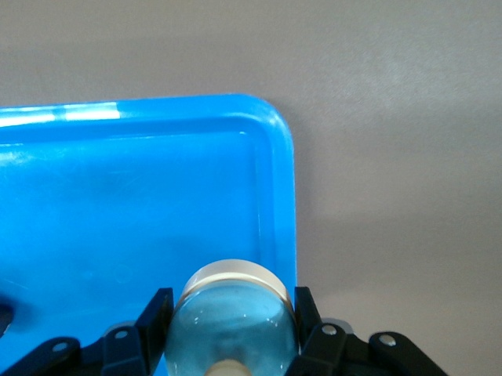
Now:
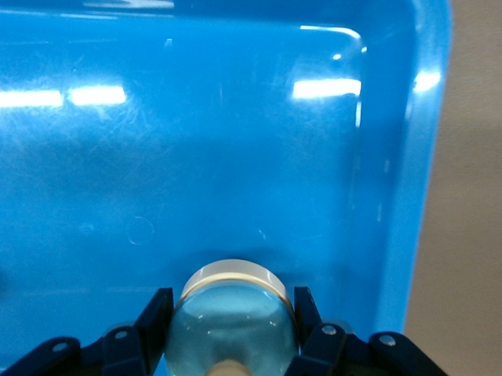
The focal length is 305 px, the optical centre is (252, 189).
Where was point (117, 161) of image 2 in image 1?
[102, 230]
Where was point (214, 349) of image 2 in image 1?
moved
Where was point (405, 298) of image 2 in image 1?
hidden
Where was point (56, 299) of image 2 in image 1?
[71, 324]
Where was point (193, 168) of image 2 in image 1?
[152, 230]
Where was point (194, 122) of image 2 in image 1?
[149, 201]
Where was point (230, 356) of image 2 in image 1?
moved
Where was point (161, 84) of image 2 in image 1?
[125, 179]
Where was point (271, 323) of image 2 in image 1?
moved
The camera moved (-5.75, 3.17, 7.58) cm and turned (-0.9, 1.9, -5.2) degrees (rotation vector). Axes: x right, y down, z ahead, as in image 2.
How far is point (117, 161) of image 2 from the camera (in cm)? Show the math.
Match in image 1: (102, 230)
Lens distortion: small
Corrected for the turn = (102, 230) rotated by (0.9, -1.9, 5.2) degrees = (87, 211)
Parallax in y = 211 - 161 = 50 px
Pixels from centre = 211 - 189 = 22 px
Depth = (focal length · move down - pixels from centre · move ahead) / parallax = (305 · 3.17 - 22 · 7.58) / 50 = (966.85 - 166.76) / 50 = 800.09 / 50 = 16.0 cm
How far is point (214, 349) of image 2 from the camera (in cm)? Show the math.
Match in image 1: it moved, so can't triangulate
Estimated depth ≈ 11.8 cm
